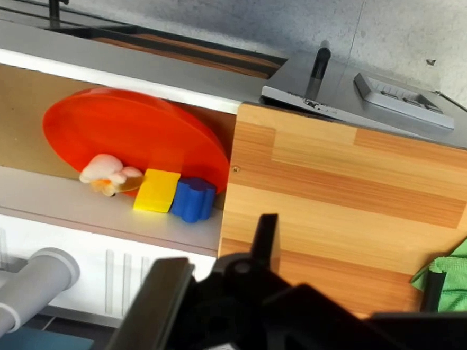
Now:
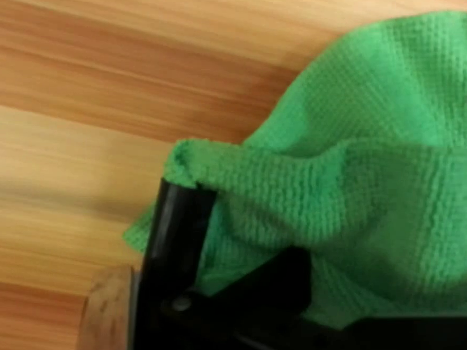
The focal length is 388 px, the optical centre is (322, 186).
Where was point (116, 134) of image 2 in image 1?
[314, 201]
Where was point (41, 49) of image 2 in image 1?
[293, 175]
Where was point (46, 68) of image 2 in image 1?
[294, 181]
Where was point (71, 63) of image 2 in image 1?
[302, 179]
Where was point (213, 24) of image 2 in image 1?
[350, 167]
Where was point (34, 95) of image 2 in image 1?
[288, 189]
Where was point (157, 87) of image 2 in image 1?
[329, 186]
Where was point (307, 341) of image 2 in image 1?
on the gripper
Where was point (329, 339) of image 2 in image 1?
on the gripper
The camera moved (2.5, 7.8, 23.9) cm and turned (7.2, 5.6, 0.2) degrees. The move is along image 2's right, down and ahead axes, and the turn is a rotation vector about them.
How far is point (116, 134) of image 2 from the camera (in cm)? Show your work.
In image 1: (314, 201)
Lens distortion: small
Corrected for the turn = (314, 201) rotated by (-7.2, -5.6, -0.2) degrees = (276, 251)
Shift in x = 276 - 116 = 160 px
Pixels from centre = 276 - 322 = -46 px
Depth = (focal length * move right - pixels from centre * move ahead) / shift = (388 * 2.5 - (-46) * 23.9) / 160 = (970 - (-1099.4)) / 160 = 2069.4 / 160 = 12.9 cm
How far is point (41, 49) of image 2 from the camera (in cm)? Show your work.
In image 1: (293, 175)
Lens distortion: small
Corrected for the turn = (293, 175) rotated by (-7.2, -5.6, -0.2) degrees = (254, 224)
Shift in x = 254 - 41 = 213 px
Pixels from centre = 254 - 322 = -68 px
Depth = (focal length * move right - pixels from centre * move ahead) / shift = (388 * 2.5 - (-68) * 23.9) / 213 = (970 - (-1625.2)) / 213 = 2595.2 / 213 = 12.2 cm
